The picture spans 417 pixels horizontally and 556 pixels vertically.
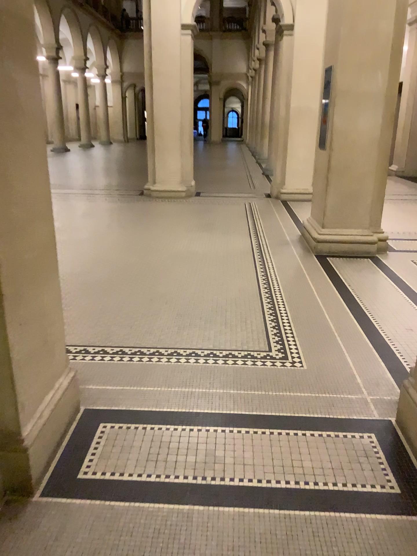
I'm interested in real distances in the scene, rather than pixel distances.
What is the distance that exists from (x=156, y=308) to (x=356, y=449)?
2037 millimetres

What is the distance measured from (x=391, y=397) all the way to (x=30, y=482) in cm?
188

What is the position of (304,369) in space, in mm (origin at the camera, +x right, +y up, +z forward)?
(605, -610, 2891)

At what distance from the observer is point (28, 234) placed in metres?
1.85

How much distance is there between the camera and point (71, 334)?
3305mm

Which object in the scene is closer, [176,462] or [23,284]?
[23,284]

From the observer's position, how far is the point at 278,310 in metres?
3.76

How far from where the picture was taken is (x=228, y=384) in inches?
107

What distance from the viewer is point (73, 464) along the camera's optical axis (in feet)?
6.74

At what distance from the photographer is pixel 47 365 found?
2.12 meters

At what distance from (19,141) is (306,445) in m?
1.83

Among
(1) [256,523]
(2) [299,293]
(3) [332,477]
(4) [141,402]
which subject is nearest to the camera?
(1) [256,523]

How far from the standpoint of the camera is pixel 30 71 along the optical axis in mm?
1796

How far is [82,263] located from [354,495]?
12.1ft

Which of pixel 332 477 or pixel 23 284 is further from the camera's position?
pixel 332 477

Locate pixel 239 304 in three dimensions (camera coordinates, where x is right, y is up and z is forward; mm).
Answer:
(263, -271, 3881)

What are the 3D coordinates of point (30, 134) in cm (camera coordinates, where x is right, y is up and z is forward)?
(-70, 54, 182)

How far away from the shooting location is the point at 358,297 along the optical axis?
4062 mm

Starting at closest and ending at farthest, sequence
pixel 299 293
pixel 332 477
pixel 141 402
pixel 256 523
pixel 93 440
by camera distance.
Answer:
pixel 256 523 < pixel 332 477 < pixel 93 440 < pixel 141 402 < pixel 299 293

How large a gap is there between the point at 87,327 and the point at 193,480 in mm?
1729

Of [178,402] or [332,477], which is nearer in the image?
[332,477]

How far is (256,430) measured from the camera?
231 cm

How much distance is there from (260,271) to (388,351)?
1.79 meters
